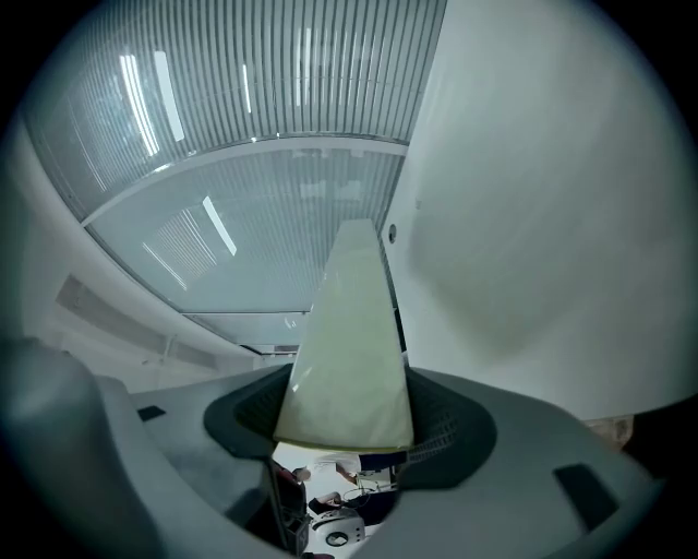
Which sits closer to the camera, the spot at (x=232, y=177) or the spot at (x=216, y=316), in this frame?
The spot at (x=232, y=177).

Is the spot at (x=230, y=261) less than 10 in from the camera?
No.

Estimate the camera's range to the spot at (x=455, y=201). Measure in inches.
9.7 in.

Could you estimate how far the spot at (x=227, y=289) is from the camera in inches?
34.5 in.

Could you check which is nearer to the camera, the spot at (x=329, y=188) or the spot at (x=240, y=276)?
The spot at (x=329, y=188).

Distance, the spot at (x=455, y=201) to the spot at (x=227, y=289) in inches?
45.3 in.

